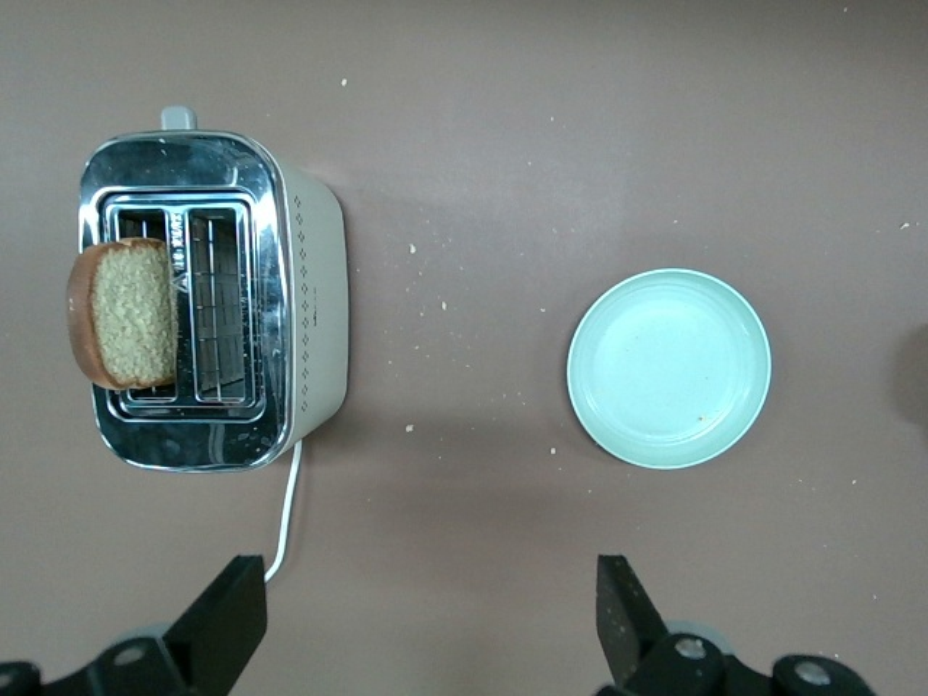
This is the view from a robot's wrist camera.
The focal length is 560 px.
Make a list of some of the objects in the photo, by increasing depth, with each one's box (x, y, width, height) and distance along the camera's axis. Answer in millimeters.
bread slice: [68, 238, 109, 152], 378 mm
white and chrome toaster: [80, 107, 268, 364], 391 mm
light turquoise plate: [567, 268, 204, 200], 563 mm

